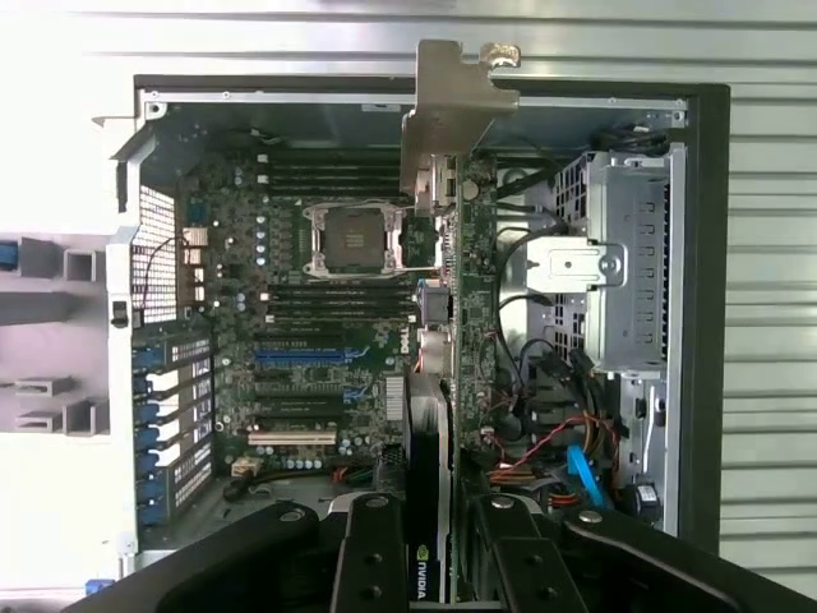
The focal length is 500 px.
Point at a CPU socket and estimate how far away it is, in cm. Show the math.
Position in the image: (355, 235)
Edge pixels: (312, 240), (399, 238)
Apparent size = sqrt((399 - 312)**2 + (240 - 238)**2) = 87 px
Actual size ~ 8.7 cm
Depth = focal length * actual size / apparent size = 500 * 8.7 / 87 = 50.0 cm
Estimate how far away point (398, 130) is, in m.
0.45
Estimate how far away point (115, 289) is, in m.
0.35
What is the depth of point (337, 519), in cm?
10.4
